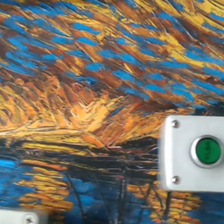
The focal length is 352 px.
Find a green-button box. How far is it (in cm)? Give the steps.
Location: (200, 153)
Opposite edges: (208, 136), (208, 164)
Size in pixels = 164 - 136 = 28 px
Actual size ≈ 2.4 cm
Distance from the camera = focal length · actual size / size in pixels = 352 · 2.4 / 28 = 30.2 cm
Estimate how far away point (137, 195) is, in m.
0.388
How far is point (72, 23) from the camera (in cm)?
41.9
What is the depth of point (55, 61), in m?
0.411
